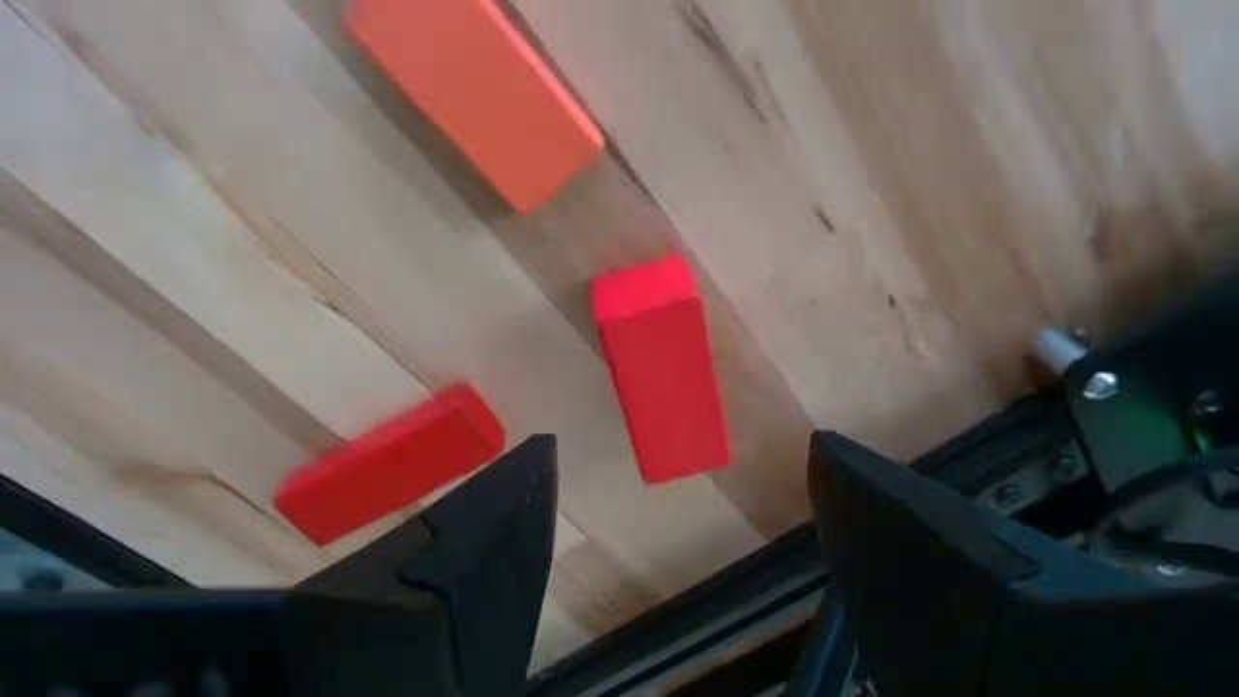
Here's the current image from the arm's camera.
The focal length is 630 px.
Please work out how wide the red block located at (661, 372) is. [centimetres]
about 3 centimetres
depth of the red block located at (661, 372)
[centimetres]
about 18 centimetres
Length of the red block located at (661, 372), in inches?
about 3 inches
